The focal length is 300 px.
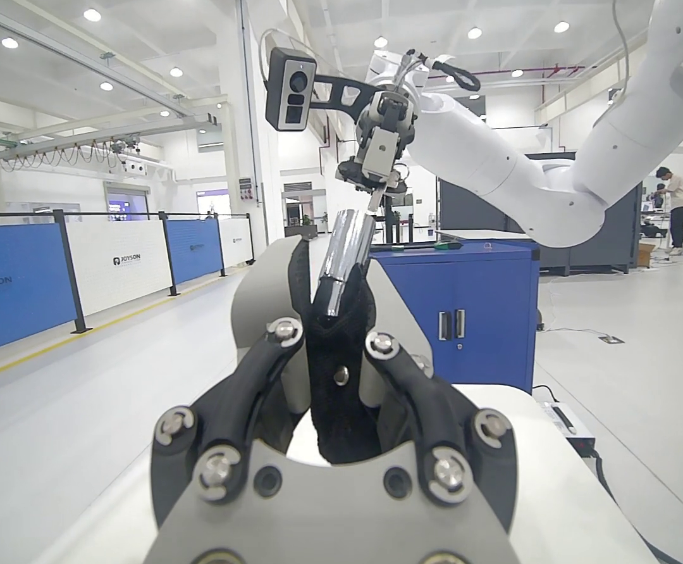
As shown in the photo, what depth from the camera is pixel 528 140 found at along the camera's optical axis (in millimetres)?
6665

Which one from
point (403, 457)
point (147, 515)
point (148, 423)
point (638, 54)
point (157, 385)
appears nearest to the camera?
point (403, 457)

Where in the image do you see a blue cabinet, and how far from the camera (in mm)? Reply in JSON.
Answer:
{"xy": [456, 314], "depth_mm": 1131}

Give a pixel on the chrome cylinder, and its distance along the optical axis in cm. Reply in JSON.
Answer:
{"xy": [345, 261], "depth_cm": 12.9}

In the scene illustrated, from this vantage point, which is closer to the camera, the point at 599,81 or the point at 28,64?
the point at 28,64

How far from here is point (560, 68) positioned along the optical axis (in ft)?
18.75

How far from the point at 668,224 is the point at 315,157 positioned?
686.4cm

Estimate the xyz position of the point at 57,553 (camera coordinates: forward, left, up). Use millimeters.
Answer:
(262, 276, -266)

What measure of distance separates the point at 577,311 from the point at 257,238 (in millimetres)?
5345

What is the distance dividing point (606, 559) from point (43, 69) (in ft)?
23.71

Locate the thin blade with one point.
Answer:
[379, 198]

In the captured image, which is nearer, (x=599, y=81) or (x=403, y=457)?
(x=403, y=457)

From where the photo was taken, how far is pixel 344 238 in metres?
0.14

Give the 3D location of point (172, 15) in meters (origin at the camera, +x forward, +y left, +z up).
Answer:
(3.954, 2.455, 3.857)

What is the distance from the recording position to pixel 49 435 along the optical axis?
4.527ft

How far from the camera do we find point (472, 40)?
17.453 ft

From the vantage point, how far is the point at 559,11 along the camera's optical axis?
4.44 metres

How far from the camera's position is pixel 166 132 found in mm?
5792

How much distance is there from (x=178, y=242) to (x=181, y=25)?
3.32 meters

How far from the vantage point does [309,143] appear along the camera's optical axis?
7.26 meters
